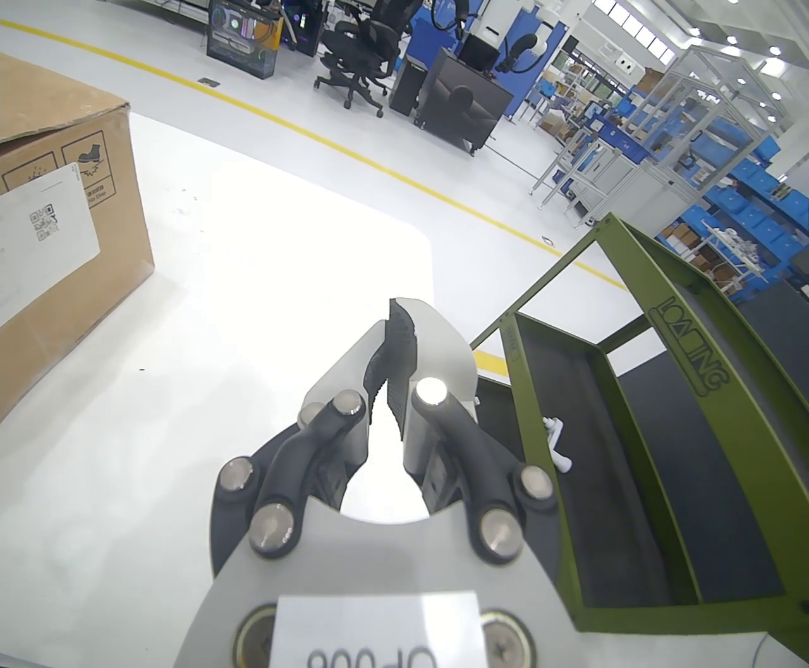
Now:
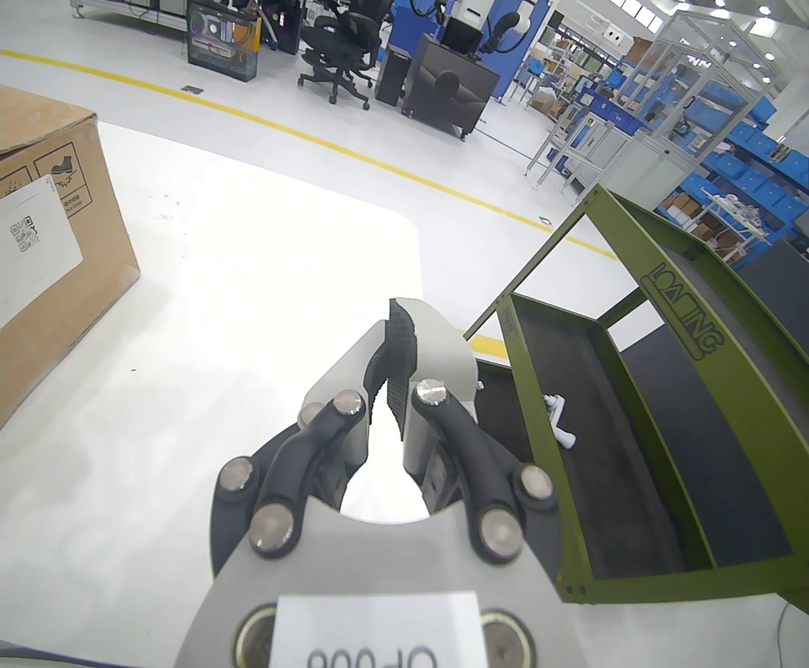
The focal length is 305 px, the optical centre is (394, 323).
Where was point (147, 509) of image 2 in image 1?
[148, 518]
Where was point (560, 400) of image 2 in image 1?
[558, 423]
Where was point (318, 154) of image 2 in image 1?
[329, 157]
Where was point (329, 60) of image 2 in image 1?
[347, 65]
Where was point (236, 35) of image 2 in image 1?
[256, 32]
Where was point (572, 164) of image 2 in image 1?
[577, 187]
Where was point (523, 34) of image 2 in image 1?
[539, 56]
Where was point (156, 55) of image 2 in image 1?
[175, 44]
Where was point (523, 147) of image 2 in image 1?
[530, 166]
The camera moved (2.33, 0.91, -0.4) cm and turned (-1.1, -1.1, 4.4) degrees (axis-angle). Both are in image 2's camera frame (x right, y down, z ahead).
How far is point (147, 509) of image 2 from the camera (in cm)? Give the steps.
In image 1: (148, 518)
Lens distortion: too large to triangulate
Estimated depth: about 21.2 cm
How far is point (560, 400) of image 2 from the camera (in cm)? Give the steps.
In image 1: (558, 423)
Lens distortion: small
With the camera's turn undone = (558, 423) rotated by (1.1, 1.1, -4.4) degrees = (572, 404)
Shift in x = 572 - 560 = 12 px
Pixels from centre = 572 - 394 = 178 px
Depth = (focal length * move right - pixels from centre * move ahead) / shift = (305 * 2.33 - 178 * (-0.4)) / 12 = (710.65 - (-71.2)) / 12 = 781.85 / 12 = 65.2 cm
